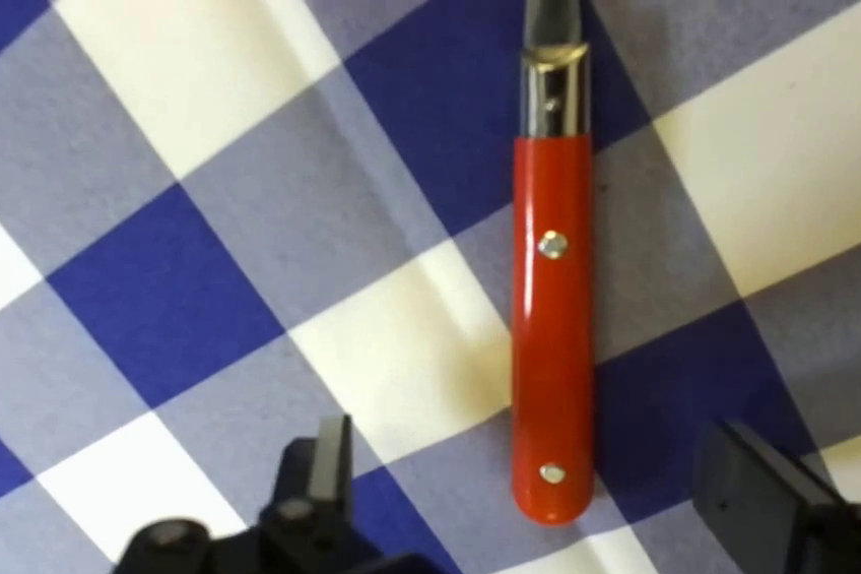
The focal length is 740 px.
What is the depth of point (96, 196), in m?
0.167
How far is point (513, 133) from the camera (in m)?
0.148
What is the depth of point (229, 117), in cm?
15.4
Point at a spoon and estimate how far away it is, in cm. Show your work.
Pixel: (551, 325)
Opposite edges: (513, 263), (593, 263)
Span in the image = 593 - 513 = 80 px
Real span: about 1.6 cm
Depth = focal length * real span / span in the image = 740 * 1.6 / 80 = 14.8 cm
